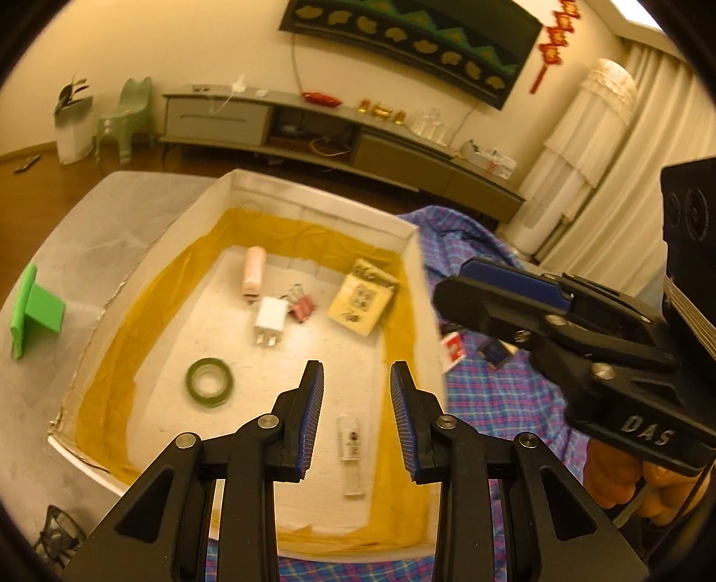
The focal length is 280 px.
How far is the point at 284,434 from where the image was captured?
0.250 ft

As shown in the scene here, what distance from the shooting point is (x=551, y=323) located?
0.248ft

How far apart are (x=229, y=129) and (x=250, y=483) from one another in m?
1.577

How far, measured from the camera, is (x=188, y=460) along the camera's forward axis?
0.181ft

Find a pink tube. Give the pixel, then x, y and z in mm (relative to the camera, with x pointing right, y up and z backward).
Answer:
(253, 273), at (-116, 20, -295)

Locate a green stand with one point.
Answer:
[34, 310]

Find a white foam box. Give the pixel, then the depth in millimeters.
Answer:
(313,206), 293 millimeters

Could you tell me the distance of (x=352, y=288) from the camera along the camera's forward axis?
309 mm

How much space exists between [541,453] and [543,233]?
214.6cm

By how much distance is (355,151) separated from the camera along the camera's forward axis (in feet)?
4.415

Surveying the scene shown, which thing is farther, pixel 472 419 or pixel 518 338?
pixel 472 419

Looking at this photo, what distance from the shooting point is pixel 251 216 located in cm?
30.7

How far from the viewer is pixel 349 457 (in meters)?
0.225

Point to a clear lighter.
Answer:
(351, 454)

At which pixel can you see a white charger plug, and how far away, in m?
(269,319), 0.279 m

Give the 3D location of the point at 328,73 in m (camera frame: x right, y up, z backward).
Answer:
(-0.165, 1.286, -1.266)

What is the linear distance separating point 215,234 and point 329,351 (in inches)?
7.32

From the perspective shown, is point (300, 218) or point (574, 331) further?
point (300, 218)

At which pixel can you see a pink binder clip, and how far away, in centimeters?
[302, 307], 31.6 centimeters

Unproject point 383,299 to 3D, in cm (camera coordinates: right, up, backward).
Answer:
(2.8, -0.9, -30.5)

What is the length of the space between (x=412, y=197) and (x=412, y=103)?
637mm

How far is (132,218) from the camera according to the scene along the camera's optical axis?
1.070 ft

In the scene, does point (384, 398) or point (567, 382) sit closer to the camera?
point (567, 382)
